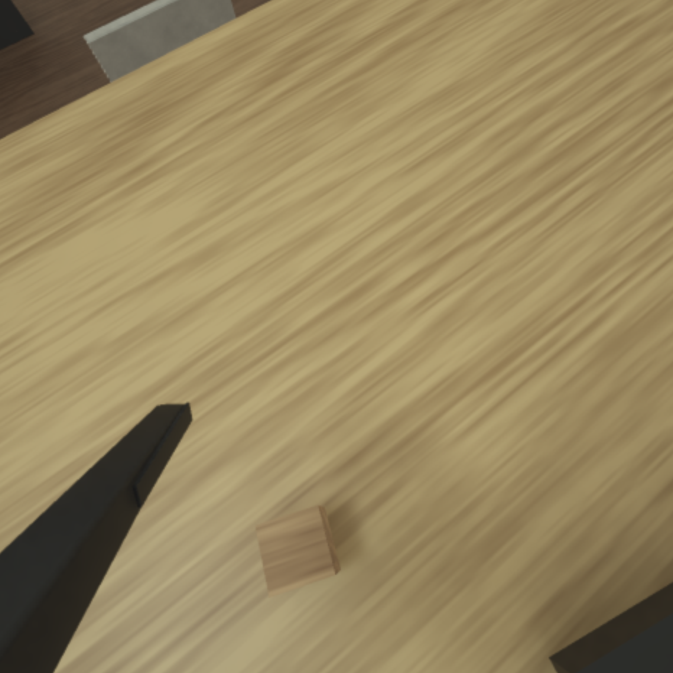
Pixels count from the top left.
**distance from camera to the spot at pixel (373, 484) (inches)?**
Roughly 6.8 inches.

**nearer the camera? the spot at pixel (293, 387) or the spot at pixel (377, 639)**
Closer: the spot at pixel (377, 639)

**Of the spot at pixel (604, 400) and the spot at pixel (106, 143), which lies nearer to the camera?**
The spot at pixel (604, 400) is the nearer one.

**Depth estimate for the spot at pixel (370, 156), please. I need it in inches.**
Roughly 8.9 inches from the viewpoint.

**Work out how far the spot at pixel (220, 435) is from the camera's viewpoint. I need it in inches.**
The spot at pixel (220, 435) sits about 7.2 inches away.

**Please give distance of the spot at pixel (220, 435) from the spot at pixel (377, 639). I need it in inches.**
approx 3.3 inches

